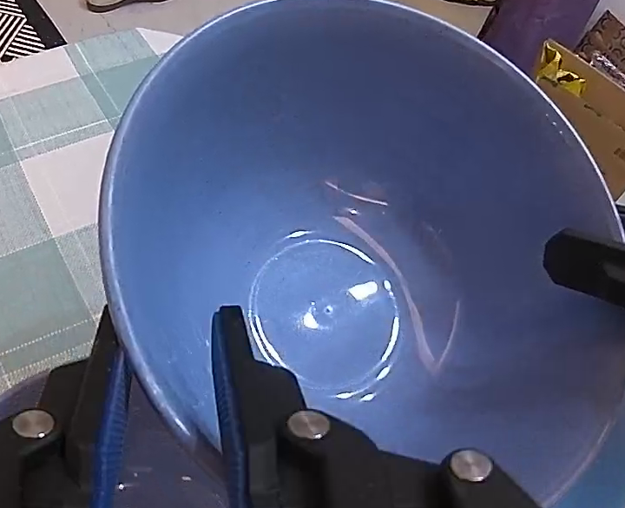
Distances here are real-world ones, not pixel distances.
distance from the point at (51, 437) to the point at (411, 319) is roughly 6.5 in
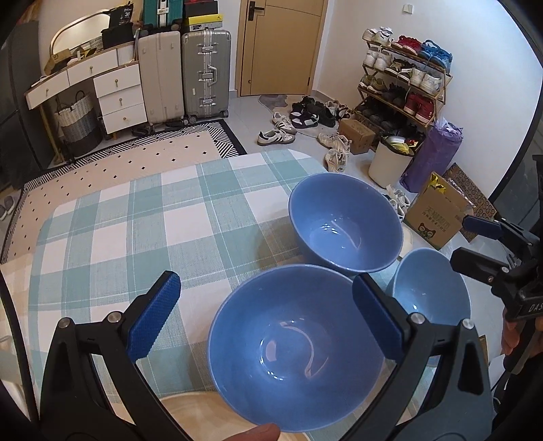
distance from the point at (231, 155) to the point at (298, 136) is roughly 24.4 in
